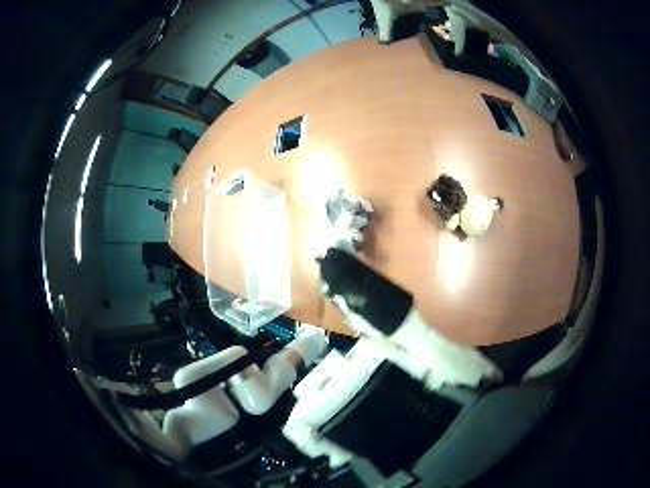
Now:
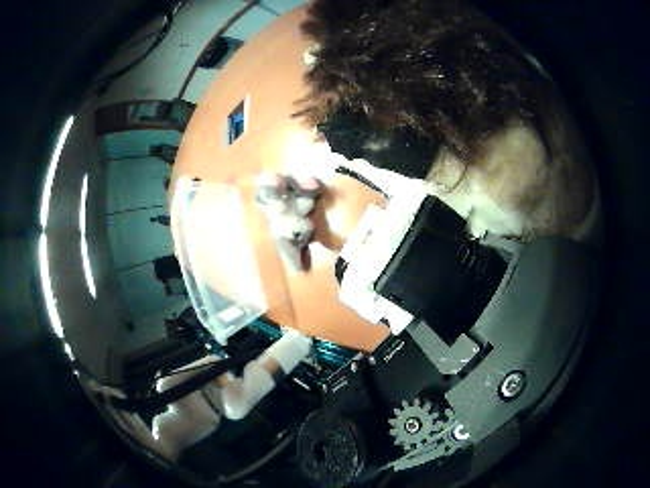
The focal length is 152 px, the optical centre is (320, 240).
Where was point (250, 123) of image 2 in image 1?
[308, 139]
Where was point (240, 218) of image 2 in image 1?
[284, 220]
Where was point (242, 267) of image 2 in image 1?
[279, 263]
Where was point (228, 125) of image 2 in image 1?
[278, 133]
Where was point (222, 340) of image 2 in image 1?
[249, 332]
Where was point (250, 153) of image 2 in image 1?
[305, 166]
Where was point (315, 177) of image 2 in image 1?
[369, 202]
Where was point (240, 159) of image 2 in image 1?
[292, 168]
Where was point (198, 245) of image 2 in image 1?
[251, 233]
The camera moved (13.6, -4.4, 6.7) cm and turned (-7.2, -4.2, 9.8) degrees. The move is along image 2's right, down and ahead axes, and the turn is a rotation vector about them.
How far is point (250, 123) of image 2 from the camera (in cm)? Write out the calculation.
Match in image 1: (308, 139)
Lens distortion: too large to triangulate
Estimated depth ≈ 35.6 cm
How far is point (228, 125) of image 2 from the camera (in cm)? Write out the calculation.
Match in image 1: (278, 133)
Lens distortion: too large to triangulate
Estimated depth ≈ 43.8 cm
